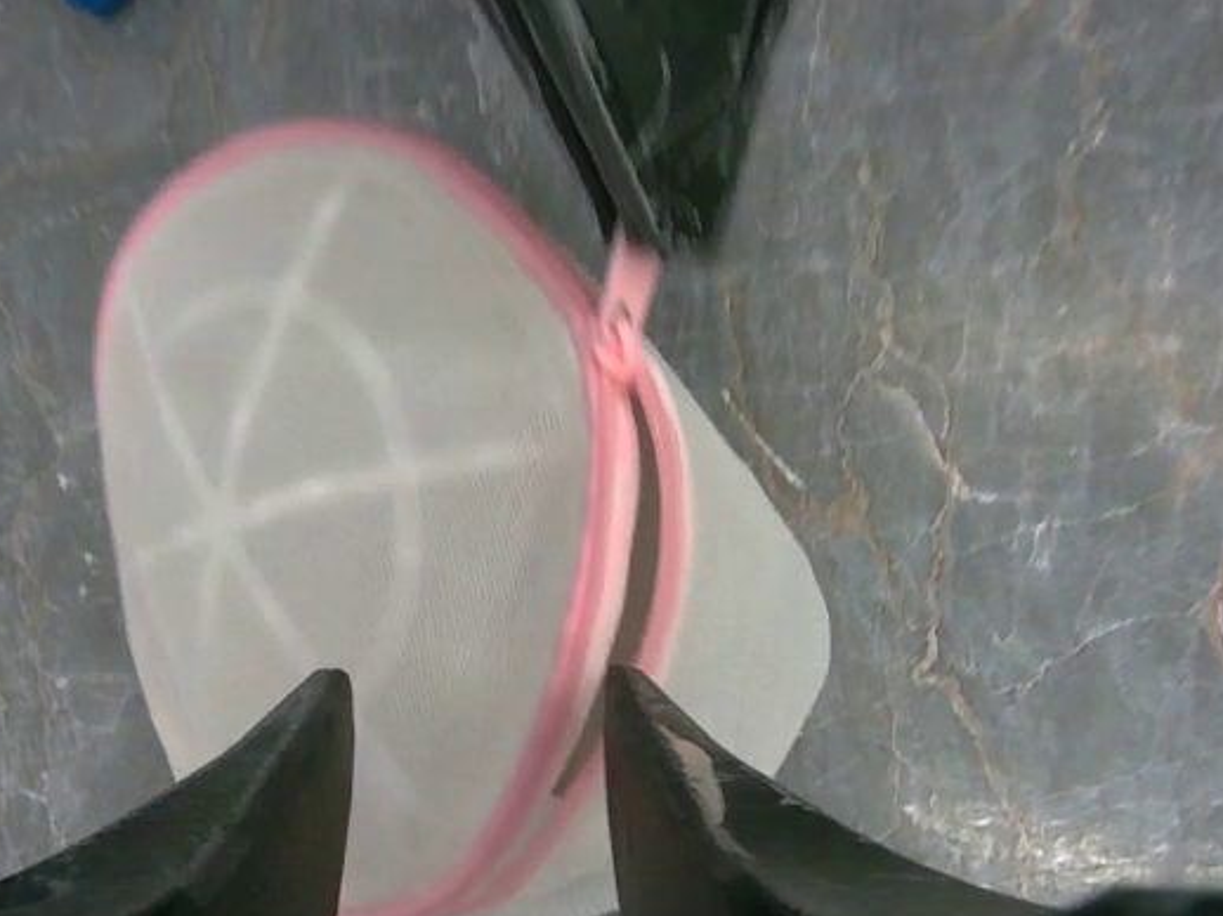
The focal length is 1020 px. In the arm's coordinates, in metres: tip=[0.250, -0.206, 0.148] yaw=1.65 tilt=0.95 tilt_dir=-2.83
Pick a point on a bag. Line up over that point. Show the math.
Bag: at (345, 466)
Where the gripper would land: (508, 683)
Offset right in the picture: about -0.030 m
Offset up in the picture: about 0.038 m
Picture right, in the arm's axes = (cos(yaw), sin(yaw)) = (cos(1.65), sin(1.65)) = (-0.079, 0.997)
Picture up, in the arm's axes = (-sin(yaw), cos(yaw)) = (-0.997, -0.079)
Move = offset right * picture right + offset up * picture up = -0.030 * (-0.079, 0.997) + 0.038 * (-0.997, -0.079) = (-0.036, -0.033) m
New position = tip + move = (0.250, -0.206) + (-0.036, -0.033) = (0.214, -0.239) m
Length of the move = sqrt((-0.036)^2 + (-0.033)^2) = 0.049 m
Lined up before moving (within 0.02 m)? 0.049 >= 0.02, so no
